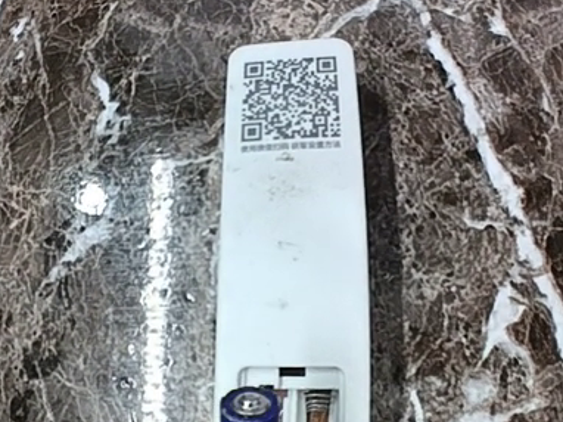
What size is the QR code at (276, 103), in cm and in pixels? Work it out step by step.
Physical size ≈ 2.5 cm
Edges: (243, 105), (337, 101)
Size in pixels = √((337 − 243)² + (105 − 101)²) = 94 px
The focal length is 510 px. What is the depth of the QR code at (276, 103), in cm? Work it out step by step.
Depth = focal length × physical size / size in pixels = 510 × 2.5 / 94 = 13.6 cm
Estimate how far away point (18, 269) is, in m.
0.155
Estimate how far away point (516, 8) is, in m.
0.144
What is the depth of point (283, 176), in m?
0.121
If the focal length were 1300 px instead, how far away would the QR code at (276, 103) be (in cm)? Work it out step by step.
Depth = focal length × physical size / size in pixels = 1300 × 2.5 / 94 = 34.6 cm
